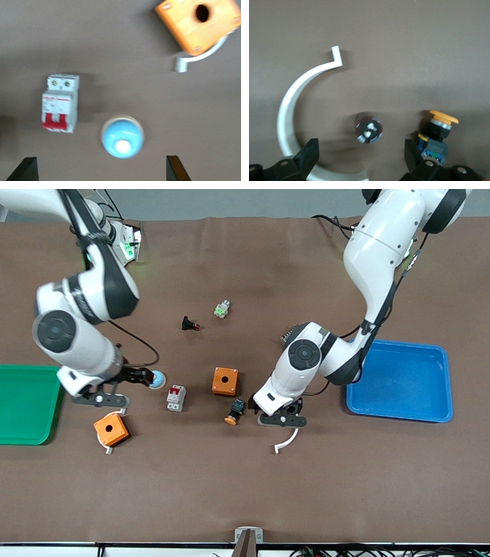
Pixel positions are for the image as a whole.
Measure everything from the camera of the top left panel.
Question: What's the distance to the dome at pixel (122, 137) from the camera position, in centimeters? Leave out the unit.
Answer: 33.6

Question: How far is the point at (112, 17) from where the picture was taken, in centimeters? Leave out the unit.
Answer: 32.7

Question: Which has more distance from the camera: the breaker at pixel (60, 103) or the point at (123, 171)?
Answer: point at (123, 171)

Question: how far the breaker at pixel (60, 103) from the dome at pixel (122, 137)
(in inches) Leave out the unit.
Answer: 4.0

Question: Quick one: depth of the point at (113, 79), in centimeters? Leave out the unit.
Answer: 35.2

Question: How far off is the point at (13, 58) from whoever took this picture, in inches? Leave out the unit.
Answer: 13.4

